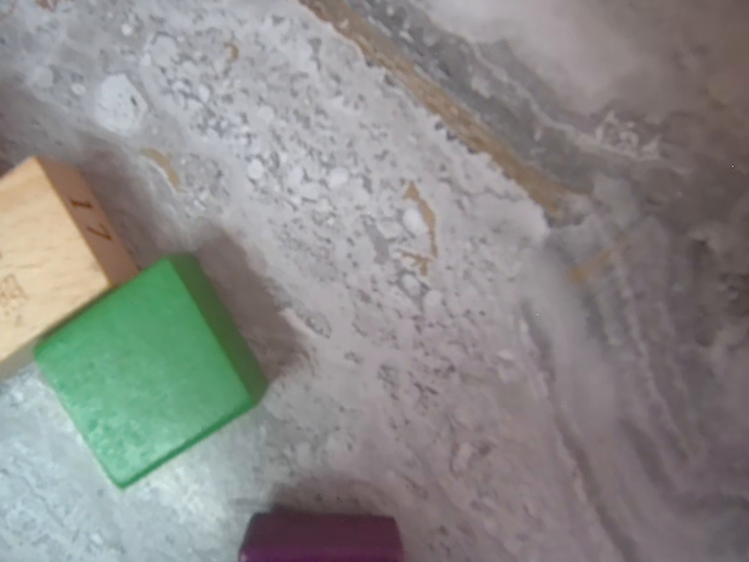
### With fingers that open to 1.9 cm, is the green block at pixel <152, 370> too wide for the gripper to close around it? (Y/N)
Y

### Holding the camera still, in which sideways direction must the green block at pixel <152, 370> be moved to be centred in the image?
right

